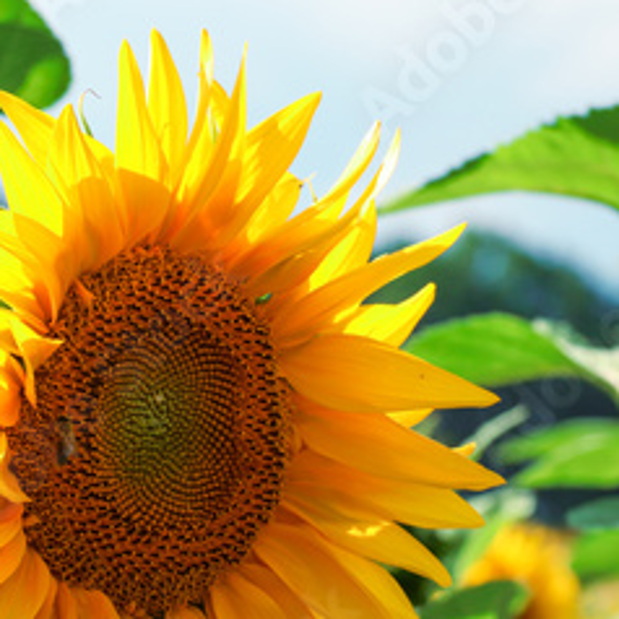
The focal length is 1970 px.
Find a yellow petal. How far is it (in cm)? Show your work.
Location: (375, 378)
Endpoints: (282, 362), (495, 399)
Size in pixels = √((495 − 282)² + (399 − 362)²) = 216 px
Physical size ≈ 6.8 cm
Depth = focal length × physical size / size in pixels = 1970 × 6.8 / 216 = 62.0 cm
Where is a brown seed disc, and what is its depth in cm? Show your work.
Location: (152, 433)
Endpoints: (128, 609), (178, 256)
Size in pixels = √((178 − 128)² + (609 − 256)²) = 357 px
Physical size ≈ 11.3 cm
Depth = focal length × physical size / size in pixels = 1970 × 11.3 / 357 = 62.4 cm
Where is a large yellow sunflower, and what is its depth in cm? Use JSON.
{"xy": [162, 440], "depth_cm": 63.2}
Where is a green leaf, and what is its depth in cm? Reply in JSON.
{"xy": [557, 162], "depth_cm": 83.3}
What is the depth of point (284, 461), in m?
0.634
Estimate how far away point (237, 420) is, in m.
0.638
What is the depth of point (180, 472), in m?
0.635
